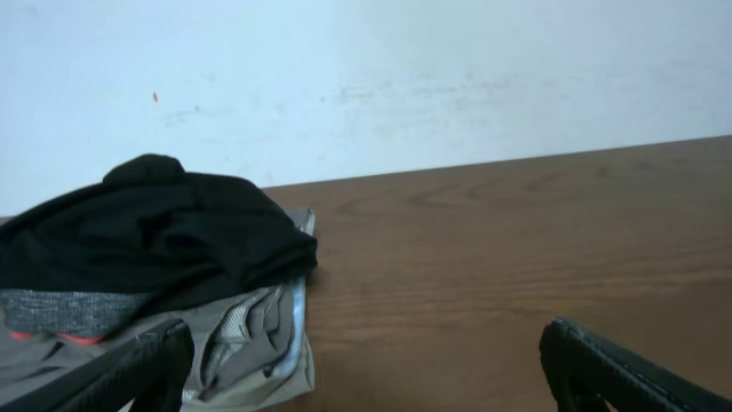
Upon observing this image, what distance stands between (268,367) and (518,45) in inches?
22.95

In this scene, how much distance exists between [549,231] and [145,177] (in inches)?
18.87

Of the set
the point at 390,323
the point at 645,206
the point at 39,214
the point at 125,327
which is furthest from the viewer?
the point at 645,206

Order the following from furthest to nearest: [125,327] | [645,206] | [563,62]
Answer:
[563,62], [645,206], [125,327]

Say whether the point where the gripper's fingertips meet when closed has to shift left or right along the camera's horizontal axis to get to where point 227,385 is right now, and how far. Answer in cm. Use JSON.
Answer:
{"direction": "left", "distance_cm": 10.9}

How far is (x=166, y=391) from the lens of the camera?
0.08 metres

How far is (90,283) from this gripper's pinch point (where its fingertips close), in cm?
25.7

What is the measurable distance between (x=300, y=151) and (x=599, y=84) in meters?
0.54

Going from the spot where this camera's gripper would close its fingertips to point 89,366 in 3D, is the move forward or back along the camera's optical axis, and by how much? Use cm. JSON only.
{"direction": "back", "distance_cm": 2.9}

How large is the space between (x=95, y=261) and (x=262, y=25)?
1.286ft

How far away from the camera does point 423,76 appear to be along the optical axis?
0.59m

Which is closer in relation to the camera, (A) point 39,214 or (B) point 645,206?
(A) point 39,214

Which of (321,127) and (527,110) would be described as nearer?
(321,127)

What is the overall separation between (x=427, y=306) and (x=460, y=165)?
35.2 centimetres

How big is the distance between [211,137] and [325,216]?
0.23m

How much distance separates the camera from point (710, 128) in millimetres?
734

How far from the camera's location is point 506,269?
0.44m

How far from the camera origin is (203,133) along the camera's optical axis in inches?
22.89

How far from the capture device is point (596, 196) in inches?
22.47

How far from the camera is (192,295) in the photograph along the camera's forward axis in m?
0.32

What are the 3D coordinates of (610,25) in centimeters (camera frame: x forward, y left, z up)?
(60.0, -39.3, 29.5)

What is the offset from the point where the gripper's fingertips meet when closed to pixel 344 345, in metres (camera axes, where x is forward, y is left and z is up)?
(0.265, 0.023, -0.101)

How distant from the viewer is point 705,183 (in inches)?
23.21

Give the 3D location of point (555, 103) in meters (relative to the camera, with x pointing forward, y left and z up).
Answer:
(0.652, -0.328, 0.181)

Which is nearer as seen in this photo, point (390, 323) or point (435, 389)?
point (435, 389)

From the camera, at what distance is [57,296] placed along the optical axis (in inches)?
9.88

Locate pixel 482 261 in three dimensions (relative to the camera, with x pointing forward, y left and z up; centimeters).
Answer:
(45.5, -13.8, -6.7)
